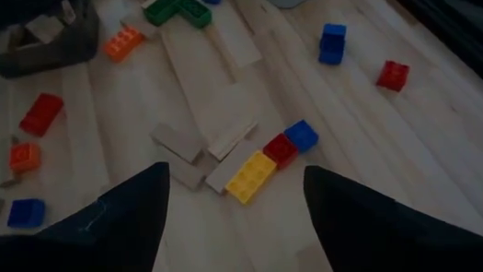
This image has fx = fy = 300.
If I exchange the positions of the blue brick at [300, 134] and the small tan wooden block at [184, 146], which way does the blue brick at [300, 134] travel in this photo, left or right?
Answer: left
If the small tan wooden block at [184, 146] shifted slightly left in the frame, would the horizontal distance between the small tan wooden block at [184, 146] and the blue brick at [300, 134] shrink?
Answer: no
